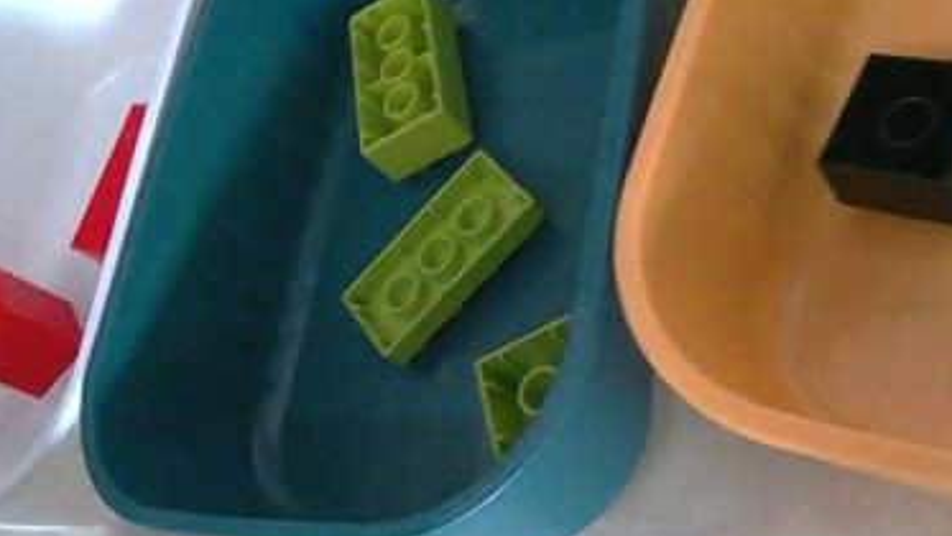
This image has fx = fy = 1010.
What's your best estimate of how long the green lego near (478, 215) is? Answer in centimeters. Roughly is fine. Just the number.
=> 6
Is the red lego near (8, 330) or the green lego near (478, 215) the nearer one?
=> green lego
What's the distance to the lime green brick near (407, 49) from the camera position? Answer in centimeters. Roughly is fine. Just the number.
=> 33
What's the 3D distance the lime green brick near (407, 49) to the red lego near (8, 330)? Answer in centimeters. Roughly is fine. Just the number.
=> 19
